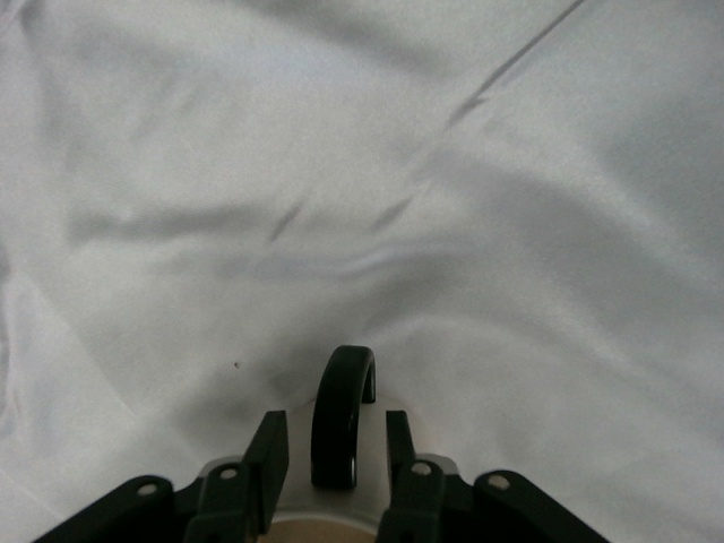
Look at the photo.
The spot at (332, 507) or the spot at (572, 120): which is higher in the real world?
spot at (332, 507)
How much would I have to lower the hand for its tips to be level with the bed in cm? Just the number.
5.8
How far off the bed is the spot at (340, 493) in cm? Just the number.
7.7
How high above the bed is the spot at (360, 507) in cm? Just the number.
8.2
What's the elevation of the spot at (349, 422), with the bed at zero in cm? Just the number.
6.9
